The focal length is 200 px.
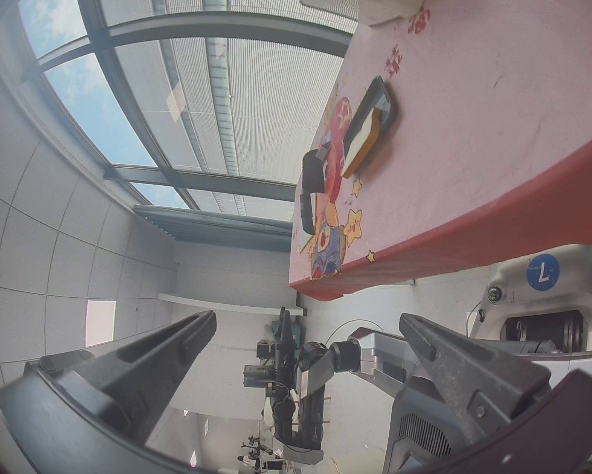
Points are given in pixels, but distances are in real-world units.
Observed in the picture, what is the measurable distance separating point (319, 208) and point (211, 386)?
191.74 inches

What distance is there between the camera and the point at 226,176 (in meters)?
1.859

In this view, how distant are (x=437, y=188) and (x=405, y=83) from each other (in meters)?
0.155

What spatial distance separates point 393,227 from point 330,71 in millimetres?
1004

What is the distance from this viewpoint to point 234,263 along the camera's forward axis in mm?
3901

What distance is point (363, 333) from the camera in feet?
1.604

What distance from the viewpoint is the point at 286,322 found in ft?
1.456

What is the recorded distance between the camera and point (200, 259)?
3.803 m

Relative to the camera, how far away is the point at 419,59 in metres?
0.144

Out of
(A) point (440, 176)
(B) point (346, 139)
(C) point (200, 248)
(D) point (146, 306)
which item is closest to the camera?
(A) point (440, 176)

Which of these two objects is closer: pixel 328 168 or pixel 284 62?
pixel 328 168

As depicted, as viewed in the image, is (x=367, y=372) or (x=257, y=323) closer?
(x=367, y=372)

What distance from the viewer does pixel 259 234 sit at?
2.673m

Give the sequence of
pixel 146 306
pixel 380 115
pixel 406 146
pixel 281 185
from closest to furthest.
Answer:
pixel 406 146
pixel 380 115
pixel 281 185
pixel 146 306

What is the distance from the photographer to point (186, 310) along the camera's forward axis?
3657 millimetres

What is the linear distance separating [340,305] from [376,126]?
2261 millimetres

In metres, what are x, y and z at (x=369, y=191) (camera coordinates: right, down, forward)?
(0.108, -0.066, 0.270)

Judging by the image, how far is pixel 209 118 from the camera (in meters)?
1.121

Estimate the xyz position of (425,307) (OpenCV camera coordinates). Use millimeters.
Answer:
(751, 429, 980)

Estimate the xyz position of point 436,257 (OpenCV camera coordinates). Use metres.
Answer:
(0.166, 0.028, 0.200)

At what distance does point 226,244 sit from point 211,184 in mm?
1981

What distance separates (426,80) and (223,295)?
4.208 meters

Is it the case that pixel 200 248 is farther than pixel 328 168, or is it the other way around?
pixel 200 248
